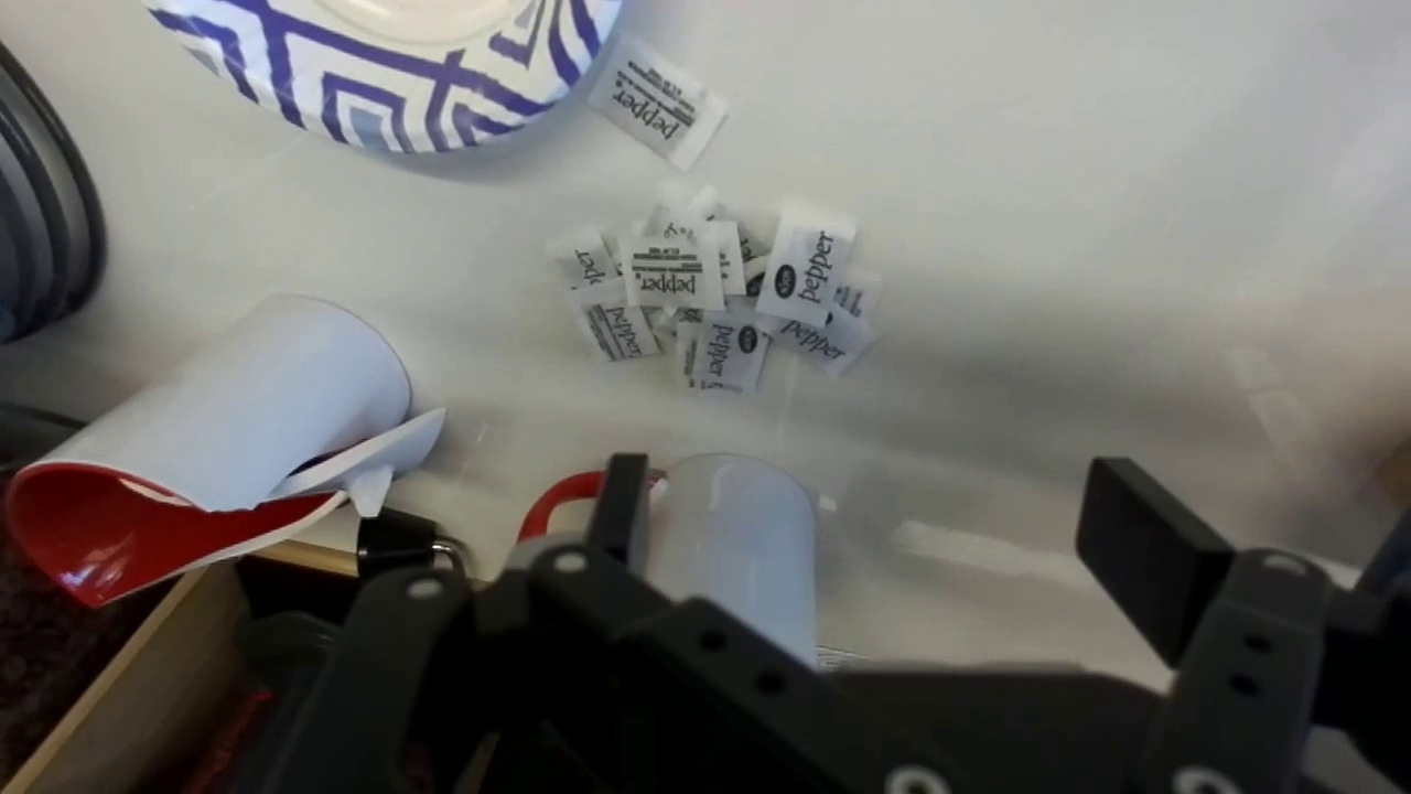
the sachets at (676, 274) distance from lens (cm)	28.1
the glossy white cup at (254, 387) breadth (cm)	6.7
